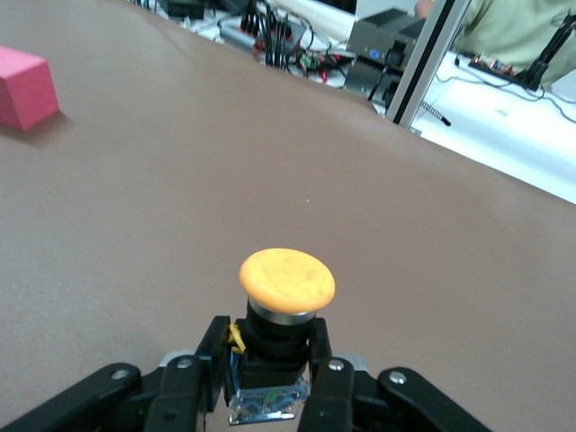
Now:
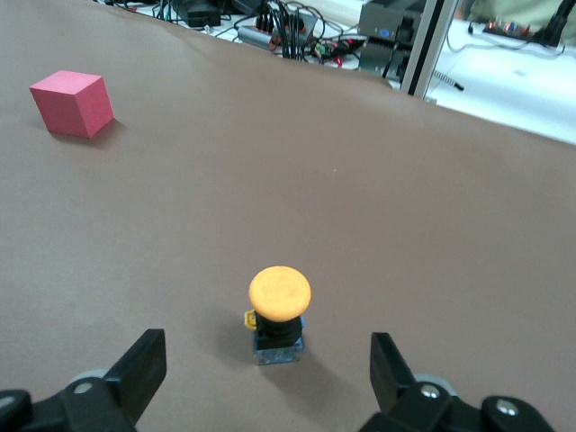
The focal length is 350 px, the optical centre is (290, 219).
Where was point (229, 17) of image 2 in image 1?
[214, 12]
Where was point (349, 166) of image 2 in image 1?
[324, 197]
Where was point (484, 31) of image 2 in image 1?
[470, 65]
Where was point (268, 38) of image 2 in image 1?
[252, 41]
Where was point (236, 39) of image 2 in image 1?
[217, 38]
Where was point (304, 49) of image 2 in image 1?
[289, 58]
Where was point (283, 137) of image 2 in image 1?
[255, 155]
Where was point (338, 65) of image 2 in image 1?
[323, 80]
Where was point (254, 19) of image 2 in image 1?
[239, 19]
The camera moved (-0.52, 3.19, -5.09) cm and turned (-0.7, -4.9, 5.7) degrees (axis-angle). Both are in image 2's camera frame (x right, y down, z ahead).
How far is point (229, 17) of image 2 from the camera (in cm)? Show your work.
Same point in image 1: (214, 12)
Lens distortion: small
With the camera's turn undone = (214, 12) rotated by (0.7, 4.9, -5.7) degrees = (224, 17)
Disparity in x = 224 - 229 = -5 px, too small to triangulate
Estimated depth ~ 91.6 cm
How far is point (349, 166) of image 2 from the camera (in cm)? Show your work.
Same point in image 1: (324, 197)
Lens distortion: small
With the camera's turn undone = (324, 197) rotated by (0.7, 4.9, -5.7) degrees = (352, 188)
Disparity in y = 188 - 166 = 22 px
Pixels from centre = 188 - 219 = -31 px
Depth = (focal length * move down - pixels from centre * move ahead) / disparity = (350 * 3.19 - (-31) * (-5.09)) / 22 = (1116.5 - 157.79) / 22 = 958.71 / 22 = 43.6 cm
